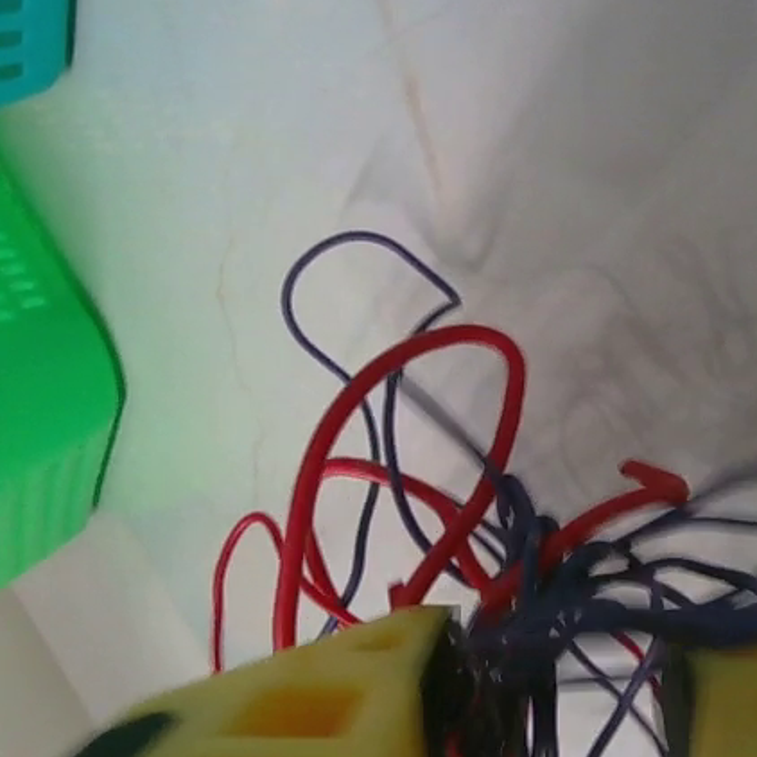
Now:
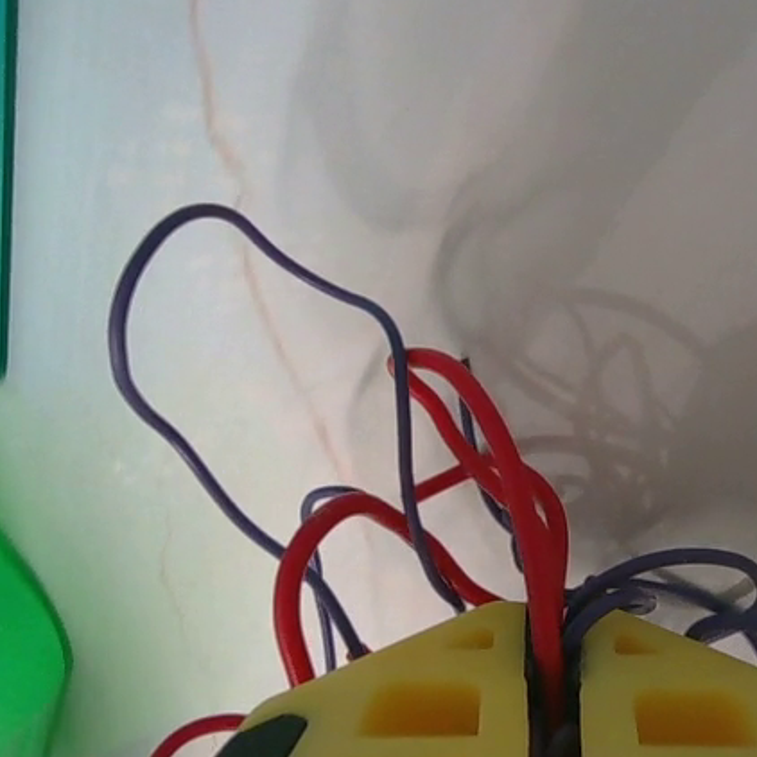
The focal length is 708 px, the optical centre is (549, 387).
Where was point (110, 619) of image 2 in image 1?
[165, 353]
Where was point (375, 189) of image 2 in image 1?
out of view
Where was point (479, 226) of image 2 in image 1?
out of view
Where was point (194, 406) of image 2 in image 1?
[271, 82]
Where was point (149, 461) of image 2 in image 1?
[217, 160]
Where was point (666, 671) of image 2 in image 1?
on the gripper
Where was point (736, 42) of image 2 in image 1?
out of view
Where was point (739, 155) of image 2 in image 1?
out of view
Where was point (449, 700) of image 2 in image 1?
on the gripper
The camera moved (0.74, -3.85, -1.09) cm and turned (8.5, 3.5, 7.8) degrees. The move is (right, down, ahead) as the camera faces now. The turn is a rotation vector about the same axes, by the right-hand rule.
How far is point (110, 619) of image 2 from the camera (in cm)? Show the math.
Match in image 1: (165, 353)
Lens distortion: small
With the camera's turn undone = (165, 353) rotated by (-8.5, -3.5, -7.8) degrees = (109, 517)
Parallax in y = 517 − 619 = -102 px
Pixels from centre = 517 − 387 = 130 px
Depth = (focal length × move down − pixels from centre × move ahead) / parallax = (708 × (-3.85) − 130 × (-1.09)) / (-102) = (-2725.8 − (-141.7)) / (-102) = -2584.1 / (-102) = 25.3 cm
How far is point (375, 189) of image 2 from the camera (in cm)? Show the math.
Match in image 1: out of view, so can't triangulate
Depth by eye ≈ 11.4 cm
